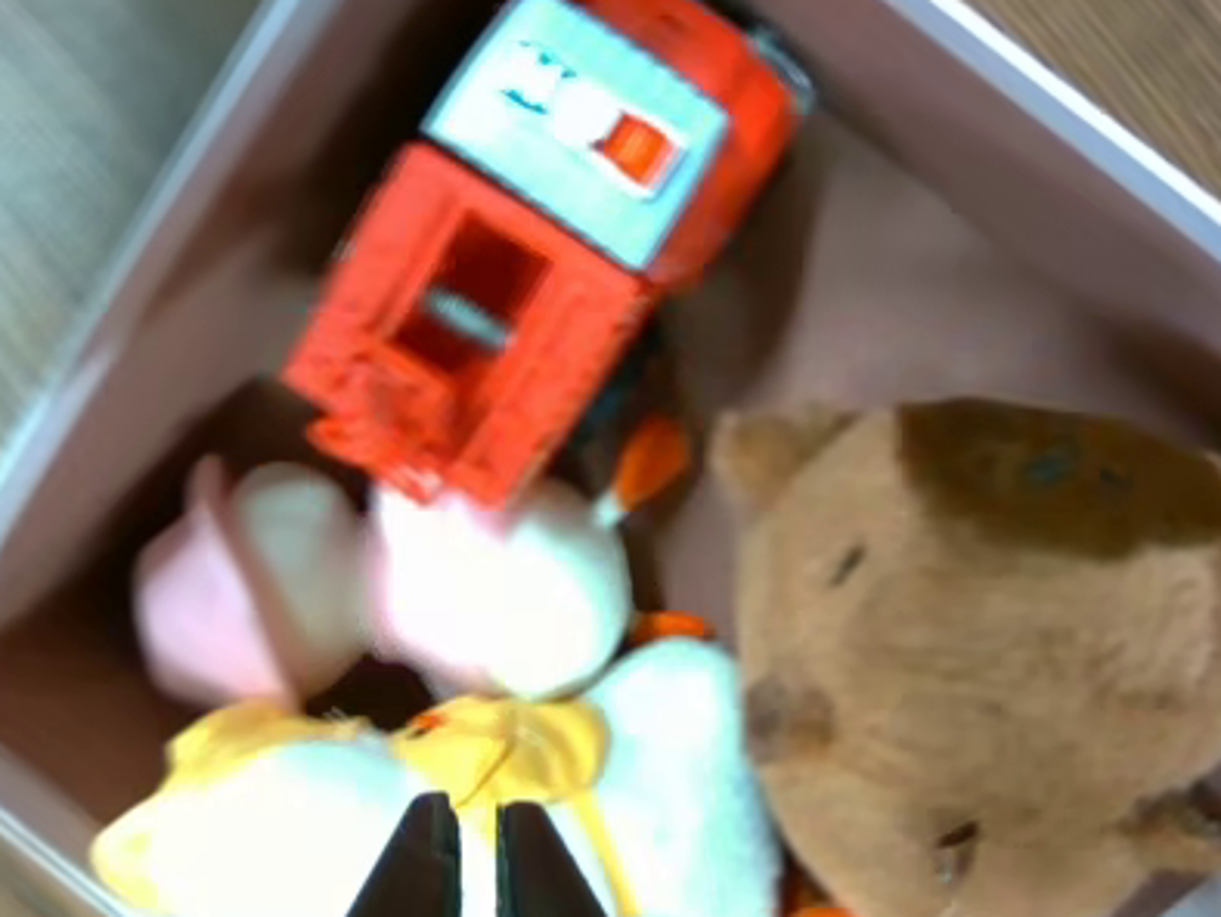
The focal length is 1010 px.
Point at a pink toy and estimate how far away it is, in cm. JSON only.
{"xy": [246, 577], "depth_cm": 19.0}
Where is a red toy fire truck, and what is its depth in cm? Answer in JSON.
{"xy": [556, 209], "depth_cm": 15.9}
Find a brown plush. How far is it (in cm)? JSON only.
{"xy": [1011, 562], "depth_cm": 12.4}
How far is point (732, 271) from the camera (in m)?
0.220
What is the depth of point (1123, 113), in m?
0.203
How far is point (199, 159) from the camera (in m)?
0.157
